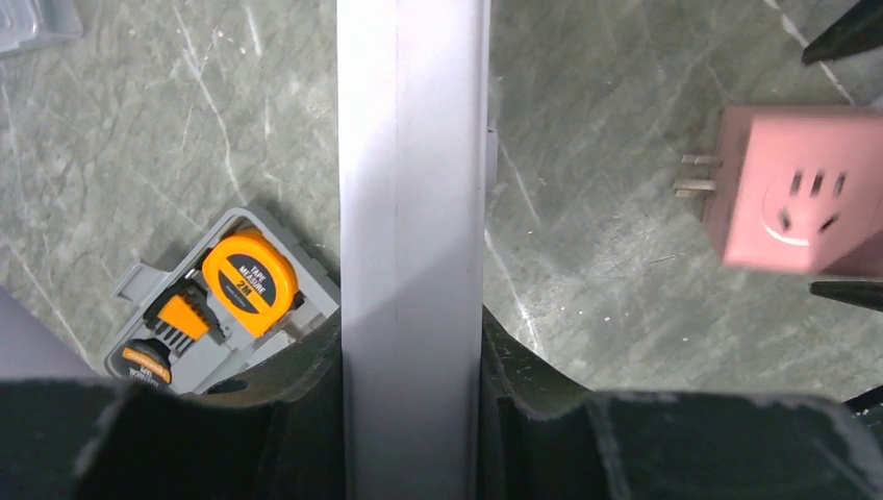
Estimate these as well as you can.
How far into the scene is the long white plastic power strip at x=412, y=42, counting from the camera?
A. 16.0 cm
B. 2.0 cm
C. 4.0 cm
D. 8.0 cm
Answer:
D.
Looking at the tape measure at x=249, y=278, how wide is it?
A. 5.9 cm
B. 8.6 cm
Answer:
A.
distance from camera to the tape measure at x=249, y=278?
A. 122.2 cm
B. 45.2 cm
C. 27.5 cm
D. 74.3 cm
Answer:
C.
